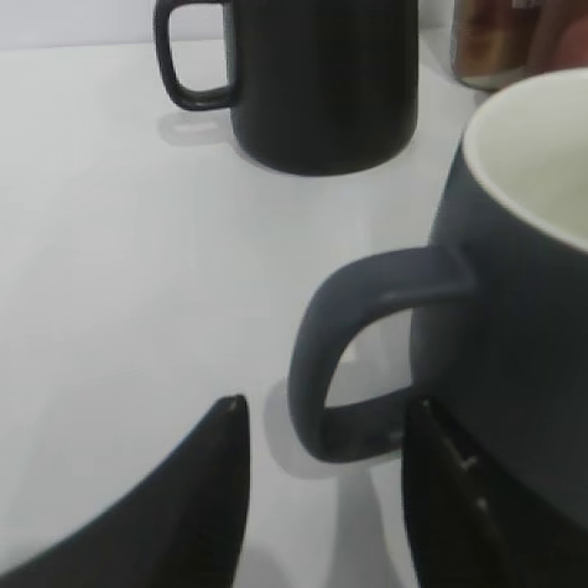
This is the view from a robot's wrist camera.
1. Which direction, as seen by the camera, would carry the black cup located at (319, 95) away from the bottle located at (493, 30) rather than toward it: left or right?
left
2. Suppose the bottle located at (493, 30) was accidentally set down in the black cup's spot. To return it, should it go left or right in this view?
right
